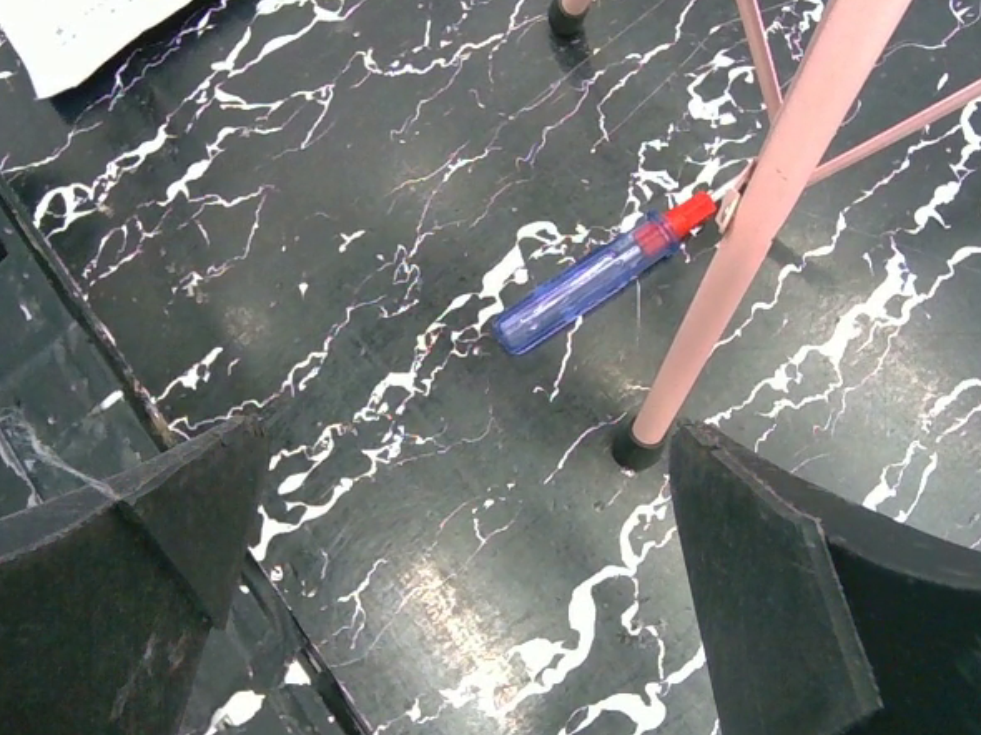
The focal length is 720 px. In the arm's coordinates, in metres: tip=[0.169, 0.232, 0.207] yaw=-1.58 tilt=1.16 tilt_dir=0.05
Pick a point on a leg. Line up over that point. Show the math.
Leg: pixel (760, 212)
Where the gripper would land: (539, 502)
Offset right in the picture ≈ 0.074 m
Offset up in the picture ≈ 0.063 m
Picture right, in the arm's axes = (cos(yaw), sin(yaw)) = (cos(-1.58), sin(-1.58)) = (-0.009, -1.000)
Picture up, in the arm's axes = (-sin(yaw), cos(yaw)) = (1.000, -0.009)
Move = offset right × picture right + offset up × picture up = 0.074 × (-0.009, -1.000) + 0.063 × (1.000, -0.009) = (0.062, -0.075) m
Goal = tip + move = (0.169, 0.232) + (0.062, -0.075) = (0.231, 0.157) m
Distance to move = √(0.062² + (-0.075)²) = 0.097 m
Lined up already (within 0.02 m)? 0.097 ≥ 0.02, so no
